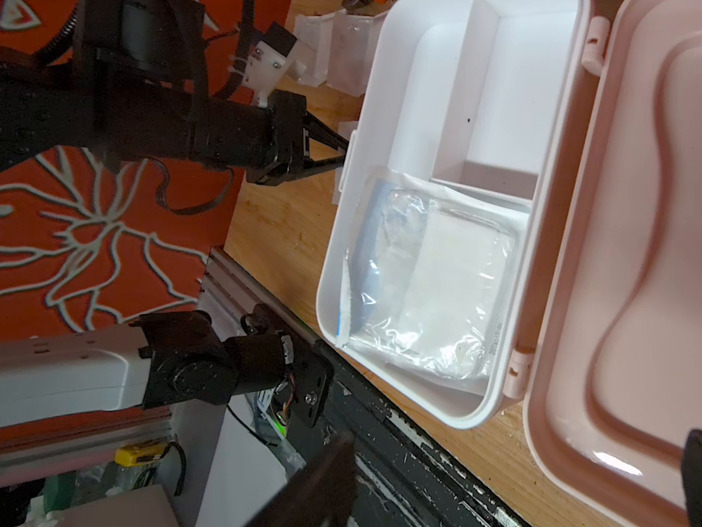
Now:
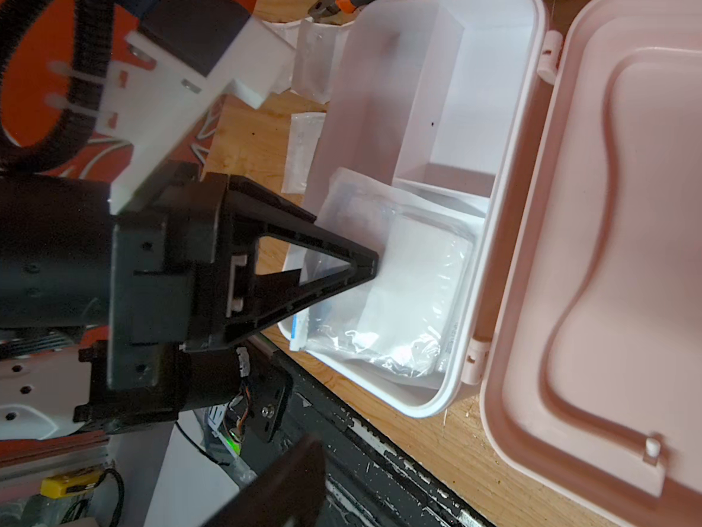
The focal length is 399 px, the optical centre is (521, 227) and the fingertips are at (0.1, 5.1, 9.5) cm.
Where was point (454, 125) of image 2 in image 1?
[492, 121]
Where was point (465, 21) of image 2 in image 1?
[502, 8]
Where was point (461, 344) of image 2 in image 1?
[505, 348]
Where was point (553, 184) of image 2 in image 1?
[600, 181]
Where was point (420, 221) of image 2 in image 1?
[458, 217]
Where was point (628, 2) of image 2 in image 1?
out of view
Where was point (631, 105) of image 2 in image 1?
[687, 95]
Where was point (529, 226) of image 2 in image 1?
[574, 226]
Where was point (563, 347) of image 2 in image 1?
[611, 355]
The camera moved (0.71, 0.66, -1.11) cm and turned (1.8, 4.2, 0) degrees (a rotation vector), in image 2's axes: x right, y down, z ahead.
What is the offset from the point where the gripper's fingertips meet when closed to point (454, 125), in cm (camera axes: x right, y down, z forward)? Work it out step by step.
Match in image 1: (492, 121)
Lens distortion: small
Without the rotation = (492, 121) rotated by (-1.8, -4.2, 0) degrees = (463, 134)
Parallax in x = 463 - 454 = 9 px, too small to triangulate
Depth by eye ≈ 25.2 cm
Right of the camera ≈ -4.2 cm
Down from the camera ≈ -6.0 cm
From the fingertips = (right, down, depth) - fingertips = (-4.2, -6.0, 25.2) - (0.1, 5.1, 9.5) = (-4.3, -11.1, 15.7) cm
Between the fingers? no
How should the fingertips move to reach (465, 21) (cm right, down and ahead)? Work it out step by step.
Match in image 1: (502, 8)
Lens distortion: small
Without the rotation = (502, 8) rotated by (-1.8, -4.2, 0) degrees = (473, 23)
Parallax in x = 473 - 465 = 8 px, too small to triangulate
Depth by eye ≈ 25.5 cm
Right of the camera ≈ -3.6 cm
Down from the camera ≈ -12.3 cm
From the fingertips = (right, down, depth) - fingertips = (-3.6, -12.3, 25.5) - (0.1, 5.1, 9.5) = (-3.7, -17.4, 16.0) cm
Between the fingers? no
